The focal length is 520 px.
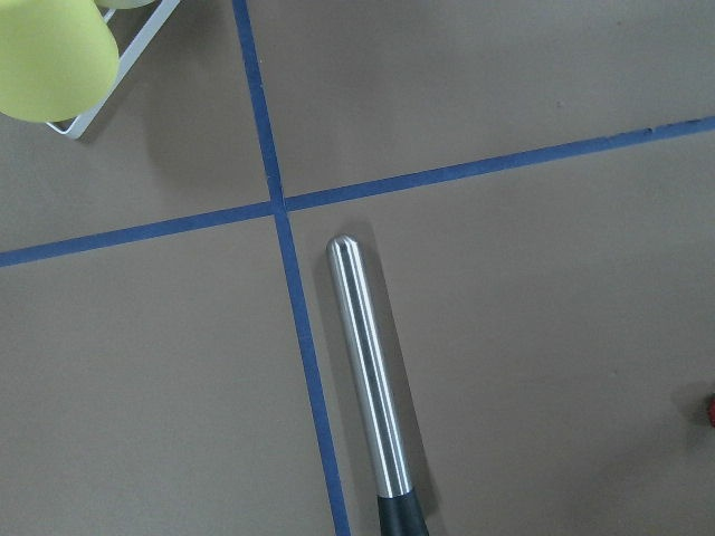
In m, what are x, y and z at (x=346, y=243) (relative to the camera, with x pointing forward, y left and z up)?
(0.349, 0.008, 0.018)

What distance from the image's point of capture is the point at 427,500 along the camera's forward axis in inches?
14.03

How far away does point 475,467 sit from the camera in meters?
0.357

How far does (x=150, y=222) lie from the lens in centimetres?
35.6

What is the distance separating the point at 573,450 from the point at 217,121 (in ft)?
1.098

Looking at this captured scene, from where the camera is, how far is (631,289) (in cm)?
36.1

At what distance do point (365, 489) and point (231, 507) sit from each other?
3.62 inches

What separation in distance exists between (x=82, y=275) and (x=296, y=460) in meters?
0.194

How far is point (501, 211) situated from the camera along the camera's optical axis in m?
0.360

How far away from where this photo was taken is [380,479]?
1.131 ft

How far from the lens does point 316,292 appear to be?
1.174 feet

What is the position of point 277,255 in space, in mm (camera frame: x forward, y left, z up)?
(358, 55, 11)

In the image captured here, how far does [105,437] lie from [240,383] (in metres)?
0.098

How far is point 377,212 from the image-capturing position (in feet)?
1.179

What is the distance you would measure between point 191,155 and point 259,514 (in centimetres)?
25.0

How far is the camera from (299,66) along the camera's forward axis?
0.360 meters

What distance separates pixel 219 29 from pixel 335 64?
8.4 cm

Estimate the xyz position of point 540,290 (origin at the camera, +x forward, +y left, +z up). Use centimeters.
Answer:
(36.0, -12.6, -1.4)
